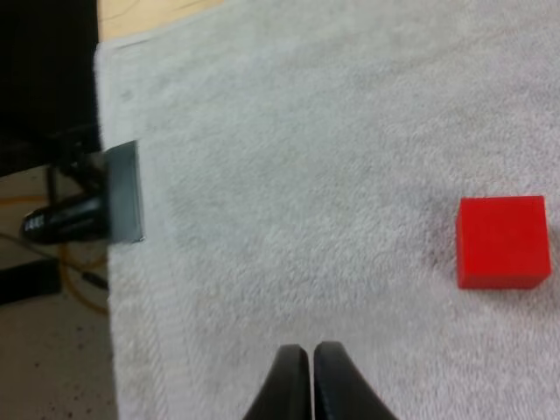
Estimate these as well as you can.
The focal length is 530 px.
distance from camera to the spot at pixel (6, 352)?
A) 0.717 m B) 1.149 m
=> B
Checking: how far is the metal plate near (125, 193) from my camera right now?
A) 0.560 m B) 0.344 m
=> B
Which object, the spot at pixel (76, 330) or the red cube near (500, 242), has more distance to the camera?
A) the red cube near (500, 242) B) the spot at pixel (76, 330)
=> B
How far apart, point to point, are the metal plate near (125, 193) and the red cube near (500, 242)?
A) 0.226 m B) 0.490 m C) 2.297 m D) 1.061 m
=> A
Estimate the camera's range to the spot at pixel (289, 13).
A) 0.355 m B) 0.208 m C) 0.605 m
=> A
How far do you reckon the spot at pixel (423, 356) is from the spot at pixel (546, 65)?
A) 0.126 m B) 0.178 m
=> B
